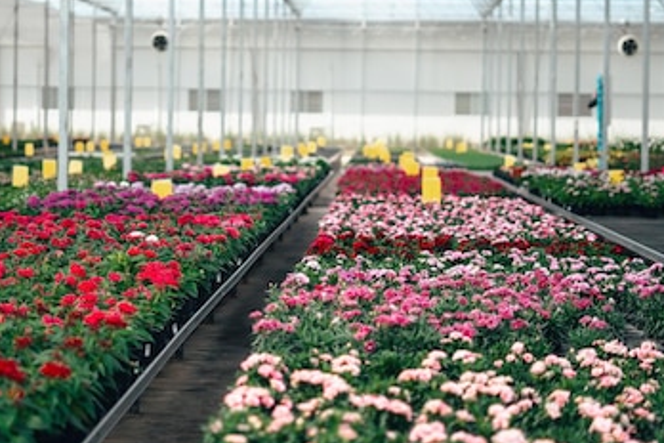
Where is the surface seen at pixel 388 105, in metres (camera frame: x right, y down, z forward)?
(2.63, -5.41, 62.57)

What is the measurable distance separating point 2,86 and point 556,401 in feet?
171

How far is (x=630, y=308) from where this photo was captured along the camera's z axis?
9737 millimetres

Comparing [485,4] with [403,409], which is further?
[485,4]

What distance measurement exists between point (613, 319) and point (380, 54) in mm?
54440

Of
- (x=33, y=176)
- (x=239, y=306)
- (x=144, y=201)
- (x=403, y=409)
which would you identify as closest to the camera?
(x=403, y=409)

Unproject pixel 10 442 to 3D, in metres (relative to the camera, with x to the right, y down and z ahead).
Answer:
(-1.10, 0.75, 4.52)

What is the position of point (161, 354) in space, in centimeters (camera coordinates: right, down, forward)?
(-101, 78, 786)

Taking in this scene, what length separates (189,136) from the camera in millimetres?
57520

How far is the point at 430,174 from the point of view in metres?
18.6

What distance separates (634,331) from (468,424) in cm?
414

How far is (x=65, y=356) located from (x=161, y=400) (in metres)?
2.75

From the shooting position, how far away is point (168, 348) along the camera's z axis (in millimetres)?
8126

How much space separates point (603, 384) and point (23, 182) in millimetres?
13612

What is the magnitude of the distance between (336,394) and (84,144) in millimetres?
39392

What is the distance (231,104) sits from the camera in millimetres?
64383

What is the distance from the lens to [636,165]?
32.3 meters

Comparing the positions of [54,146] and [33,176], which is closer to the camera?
[33,176]

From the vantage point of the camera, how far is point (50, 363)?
5.08 meters

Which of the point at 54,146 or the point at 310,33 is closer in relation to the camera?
the point at 54,146

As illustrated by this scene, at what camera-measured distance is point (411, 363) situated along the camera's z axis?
21.3ft

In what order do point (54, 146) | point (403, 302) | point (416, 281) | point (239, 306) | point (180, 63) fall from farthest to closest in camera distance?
point (180, 63) > point (54, 146) > point (239, 306) > point (416, 281) > point (403, 302)

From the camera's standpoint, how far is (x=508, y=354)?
6.96 meters
